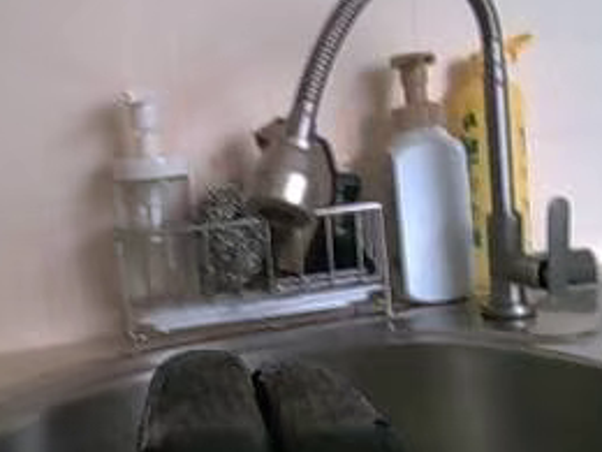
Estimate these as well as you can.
- what depth is pixel <591, 17> at
Tell me briefly.
- Somewhere near 80.7 cm.
- From where this photo was taken, how far away is pixel <112, 188>? Tell me briefly.
- Pixel <112, 188> sits about 71.2 cm away.
- Work out how far pixel <63, 367> is from the camera's viewpoint. Tell me briefly.
- Around 64.0 cm.
- In this picture, how far from the camera is pixel <126, 246>? Tell me briefly.
- I'd estimate 67.8 cm.
